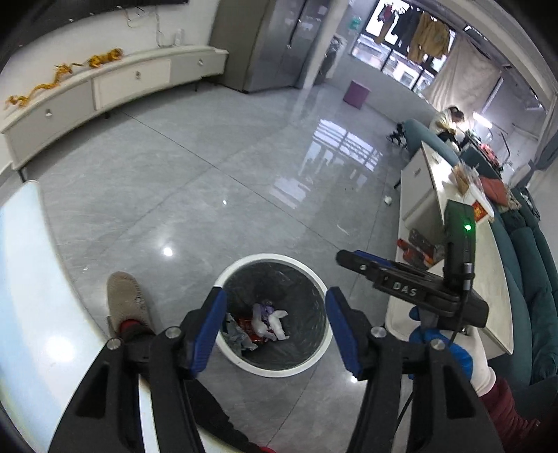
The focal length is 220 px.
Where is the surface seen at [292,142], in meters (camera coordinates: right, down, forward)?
(0.103, -0.591, 1.279)

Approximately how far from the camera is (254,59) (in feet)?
4.36

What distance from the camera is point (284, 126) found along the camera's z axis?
4.571 feet

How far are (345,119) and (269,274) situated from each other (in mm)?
2091

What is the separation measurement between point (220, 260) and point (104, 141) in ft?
3.33

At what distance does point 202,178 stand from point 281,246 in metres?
0.46

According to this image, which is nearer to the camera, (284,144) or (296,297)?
(296,297)

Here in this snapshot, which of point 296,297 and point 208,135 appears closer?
point 296,297

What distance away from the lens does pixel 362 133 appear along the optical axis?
185.1 cm

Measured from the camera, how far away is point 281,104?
165.8 cm

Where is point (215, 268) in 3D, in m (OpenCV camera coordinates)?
(-0.199, 0.108, 0.675)

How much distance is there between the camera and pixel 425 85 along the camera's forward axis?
2.23 m

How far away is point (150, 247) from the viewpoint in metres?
0.64

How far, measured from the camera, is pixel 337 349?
0.63 meters

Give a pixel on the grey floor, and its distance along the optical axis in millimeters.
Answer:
(209, 192), 851 millimeters

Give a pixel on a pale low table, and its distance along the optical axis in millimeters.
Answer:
(432,195), 709 millimeters

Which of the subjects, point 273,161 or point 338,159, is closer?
point 273,161

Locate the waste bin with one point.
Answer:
(326, 335)

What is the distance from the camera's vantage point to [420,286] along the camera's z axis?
0.15 metres

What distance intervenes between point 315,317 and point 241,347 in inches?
7.81
